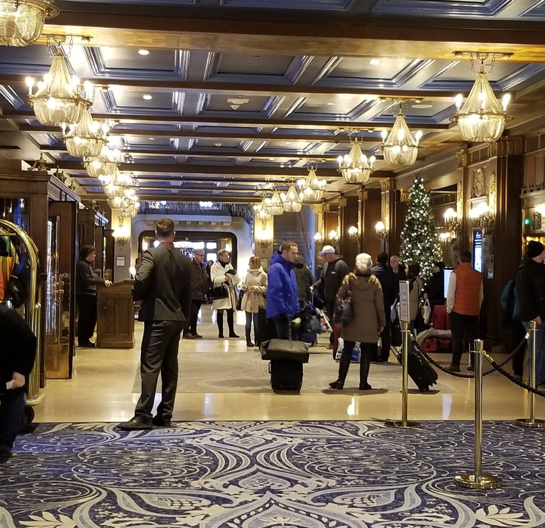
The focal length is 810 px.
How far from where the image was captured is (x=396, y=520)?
4.18m

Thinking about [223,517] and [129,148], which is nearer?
[223,517]

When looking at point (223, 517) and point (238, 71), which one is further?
point (238, 71)

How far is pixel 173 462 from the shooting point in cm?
537

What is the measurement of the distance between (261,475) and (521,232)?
882 centimetres

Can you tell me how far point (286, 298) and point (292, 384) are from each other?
4.14 feet

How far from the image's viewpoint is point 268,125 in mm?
13242

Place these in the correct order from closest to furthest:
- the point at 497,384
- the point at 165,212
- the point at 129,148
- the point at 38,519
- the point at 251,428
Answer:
the point at 38,519
the point at 251,428
the point at 497,384
the point at 129,148
the point at 165,212

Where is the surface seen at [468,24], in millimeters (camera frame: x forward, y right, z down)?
(7762, 1882, -2302)

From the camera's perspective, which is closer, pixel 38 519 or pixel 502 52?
pixel 38 519

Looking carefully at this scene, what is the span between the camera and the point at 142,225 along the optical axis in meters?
34.5

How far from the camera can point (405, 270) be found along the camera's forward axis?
13.6 m

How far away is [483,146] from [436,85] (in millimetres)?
3142

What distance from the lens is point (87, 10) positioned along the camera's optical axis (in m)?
7.43

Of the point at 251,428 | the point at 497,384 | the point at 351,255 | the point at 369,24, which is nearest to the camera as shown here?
the point at 251,428

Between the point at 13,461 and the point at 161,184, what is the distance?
19594mm

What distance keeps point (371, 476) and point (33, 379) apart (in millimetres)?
3430

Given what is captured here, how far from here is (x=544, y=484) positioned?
194 inches

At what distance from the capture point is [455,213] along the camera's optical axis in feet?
54.5

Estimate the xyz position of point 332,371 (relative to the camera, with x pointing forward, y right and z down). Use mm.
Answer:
(10070, 747, 1345)

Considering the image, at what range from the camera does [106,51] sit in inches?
376

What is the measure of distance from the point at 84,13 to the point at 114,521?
5027mm

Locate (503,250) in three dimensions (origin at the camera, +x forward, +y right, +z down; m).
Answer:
(12.82, 3.67, -0.21)
